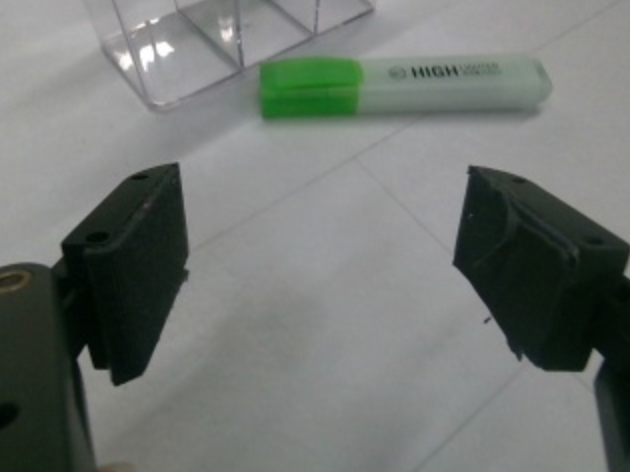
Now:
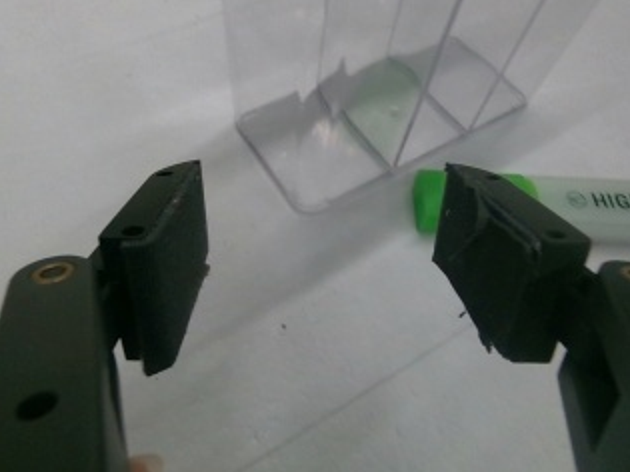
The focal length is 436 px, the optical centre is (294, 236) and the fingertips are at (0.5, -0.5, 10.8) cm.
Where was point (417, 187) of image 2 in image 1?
[261, 80]
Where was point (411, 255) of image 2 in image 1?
[257, 136]
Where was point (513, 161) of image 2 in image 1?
[354, 54]
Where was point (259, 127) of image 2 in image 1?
[122, 47]
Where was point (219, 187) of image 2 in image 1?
[83, 99]
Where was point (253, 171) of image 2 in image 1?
[115, 83]
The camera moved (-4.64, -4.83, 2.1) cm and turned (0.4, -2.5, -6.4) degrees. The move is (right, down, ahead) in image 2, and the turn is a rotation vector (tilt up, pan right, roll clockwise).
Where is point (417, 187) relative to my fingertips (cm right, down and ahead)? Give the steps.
Same point in image 1: (261, 80)
Lens distortion: small
With the camera's turn undone = (261, 80) rotated by (-0.4, 2.5, 6.4) degrees = (297, 82)
Parallax in x = 297 - 417 = -120 px
Pixels from centre = 297 - 294 = 3 px
Depth = (focal length × move right - pixels from centre × move ahead) / parallax = (436 × (-4.64) - 3 × 2.1) / (-120) = (-2023.04 - 6.3) / (-120) = -2029.34 / (-120) = 16.9 cm
Right of the camera = (x - centre x) × depth / focal length = (417 - 294) × 16.9 / 436 = 4.8 cm
Down from the camera = (y - centre y) × depth / focal length = (187 - 236) × 16.9 / 436 = -1.9 cm
Offset = (right, down, depth) - fingertips = (4.8, -1.9, 16.9) - (0.5, -0.5, 10.8) = (4.3, -1.4, 6.1) cm
Between the fingers? no
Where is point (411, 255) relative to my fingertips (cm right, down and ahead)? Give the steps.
Same point in image 1: (257, 136)
Lens distortion: small
With the camera's turn undone = (257, 136) rotated by (-0.4, 2.5, 6.4) degrees = (287, 137)
Parallax in x = 287 - 411 = -124 px
Pixels from centre = 287 - 294 = -7 px
Depth = (focal length × move right - pixels from centre × move ahead) / parallax = (436 × (-4.64) - (-7) × 2.1) / (-124) = (-2023.04 - (-14.7)) / (-124) = -2008.34 / (-124) = 16.2 cm
Right of the camera = (x - centre x) × depth / focal length = (411 - 294) × 16.2 / 436 = 4.3 cm
Down from the camera = (y - centre y) × depth / focal length = (255 - 236) × 16.2 / 436 = 0.7 cm
Offset = (right, down, depth) - fingertips = (4.3, 0.7, 16.2) - (0.5, -0.5, 10.8) = (3.8, 1.2, 5.4) cm
Between the fingers? no
